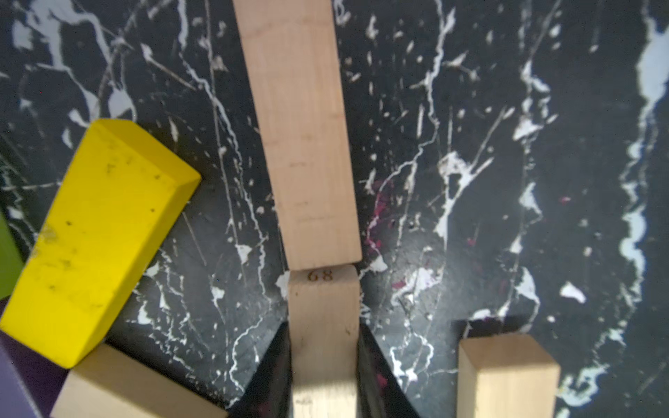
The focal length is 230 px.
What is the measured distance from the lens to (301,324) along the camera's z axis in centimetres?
8.0

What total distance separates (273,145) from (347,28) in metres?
0.04

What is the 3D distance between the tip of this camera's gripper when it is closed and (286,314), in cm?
1.9

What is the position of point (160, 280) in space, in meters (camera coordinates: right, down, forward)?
(-0.068, 0.029, 0.096)

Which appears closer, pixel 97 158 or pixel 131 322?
pixel 97 158

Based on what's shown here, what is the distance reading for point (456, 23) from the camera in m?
0.07

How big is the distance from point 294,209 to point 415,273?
0.06m

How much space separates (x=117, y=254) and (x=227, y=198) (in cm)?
3.8

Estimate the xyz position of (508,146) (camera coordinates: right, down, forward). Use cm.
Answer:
(6.2, -1.9, 7.9)

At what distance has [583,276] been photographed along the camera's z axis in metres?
0.09

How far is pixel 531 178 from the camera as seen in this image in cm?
8.2

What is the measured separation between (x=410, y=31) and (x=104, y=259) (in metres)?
0.12

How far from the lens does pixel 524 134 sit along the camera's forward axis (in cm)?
7.8

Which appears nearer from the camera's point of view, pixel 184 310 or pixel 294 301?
pixel 294 301

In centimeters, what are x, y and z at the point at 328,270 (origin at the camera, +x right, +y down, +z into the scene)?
(0.0, 2.1, 8.1)

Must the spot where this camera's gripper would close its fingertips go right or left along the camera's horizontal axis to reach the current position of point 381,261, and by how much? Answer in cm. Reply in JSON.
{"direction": "right", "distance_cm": 2.1}

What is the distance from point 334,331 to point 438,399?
0.232 feet

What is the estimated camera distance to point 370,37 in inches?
2.85

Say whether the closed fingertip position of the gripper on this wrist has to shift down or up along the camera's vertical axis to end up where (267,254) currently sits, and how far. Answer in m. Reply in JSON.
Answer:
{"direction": "up", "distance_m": 0.032}

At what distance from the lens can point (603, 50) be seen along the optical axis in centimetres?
7.1

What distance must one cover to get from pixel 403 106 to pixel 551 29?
4.7 cm

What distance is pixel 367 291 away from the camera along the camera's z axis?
9.5 cm

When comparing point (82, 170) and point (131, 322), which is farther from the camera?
point (131, 322)

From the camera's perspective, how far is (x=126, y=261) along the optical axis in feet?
0.26

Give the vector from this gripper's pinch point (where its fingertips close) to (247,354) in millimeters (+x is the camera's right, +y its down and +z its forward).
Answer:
(-36, 12, 9)
